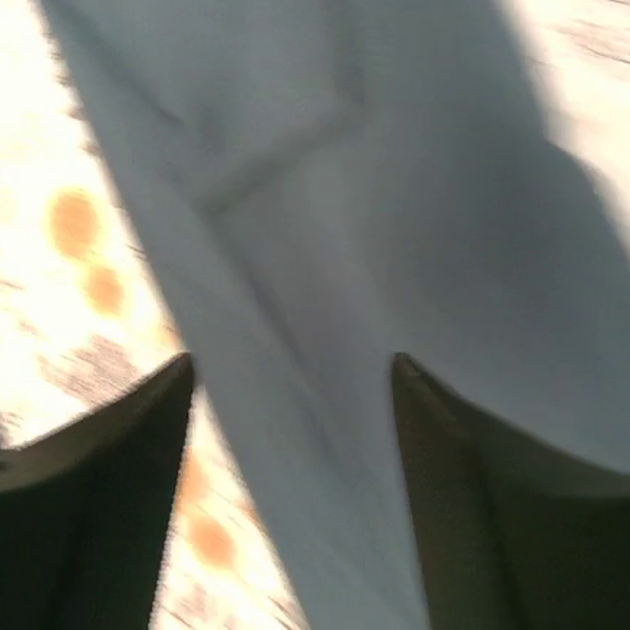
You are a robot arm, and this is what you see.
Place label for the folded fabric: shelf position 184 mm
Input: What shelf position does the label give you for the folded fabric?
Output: The label gives a shelf position of 184 mm.
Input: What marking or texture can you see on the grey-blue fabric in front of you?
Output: Creases and fold lines
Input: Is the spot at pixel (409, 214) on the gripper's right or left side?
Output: right
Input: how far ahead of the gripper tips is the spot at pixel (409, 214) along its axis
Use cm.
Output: approximately 9.8 centimeters
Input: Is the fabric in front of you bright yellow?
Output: No, it's grey-blue.
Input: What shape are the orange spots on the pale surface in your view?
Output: Round
